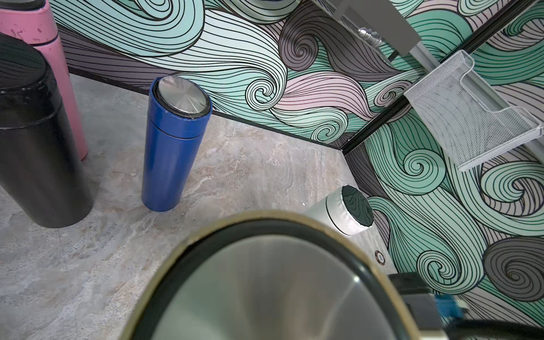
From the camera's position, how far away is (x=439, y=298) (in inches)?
5.94

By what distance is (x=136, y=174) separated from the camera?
0.360 m

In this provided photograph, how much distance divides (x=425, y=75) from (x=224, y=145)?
2.252ft

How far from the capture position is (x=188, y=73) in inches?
19.22

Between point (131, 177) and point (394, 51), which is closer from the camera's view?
point (131, 177)

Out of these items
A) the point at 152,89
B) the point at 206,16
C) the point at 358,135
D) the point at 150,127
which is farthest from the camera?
the point at 358,135

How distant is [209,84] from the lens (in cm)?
52.2

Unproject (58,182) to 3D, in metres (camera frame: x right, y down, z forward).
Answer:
(-0.230, 0.009, 0.208)

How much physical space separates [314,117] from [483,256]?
0.608 metres

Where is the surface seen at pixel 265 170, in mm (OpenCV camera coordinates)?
(-9, -8, 540)

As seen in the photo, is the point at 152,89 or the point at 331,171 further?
the point at 331,171

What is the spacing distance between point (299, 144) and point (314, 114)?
0.390 ft

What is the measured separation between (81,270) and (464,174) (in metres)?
0.887

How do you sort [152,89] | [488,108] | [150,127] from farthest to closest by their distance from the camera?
[488,108]
[150,127]
[152,89]

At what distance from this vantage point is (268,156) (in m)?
0.574

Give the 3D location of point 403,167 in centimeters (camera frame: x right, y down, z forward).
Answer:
(48.5, -2.0, 68.1)

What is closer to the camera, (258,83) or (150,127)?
(150,127)

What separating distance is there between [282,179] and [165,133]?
0.382 metres

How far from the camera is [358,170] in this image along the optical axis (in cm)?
82.1

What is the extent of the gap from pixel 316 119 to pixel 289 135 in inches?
4.48

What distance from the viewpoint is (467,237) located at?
53.8 cm

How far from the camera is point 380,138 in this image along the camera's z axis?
0.758 metres

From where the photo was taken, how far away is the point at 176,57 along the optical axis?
1.489 feet
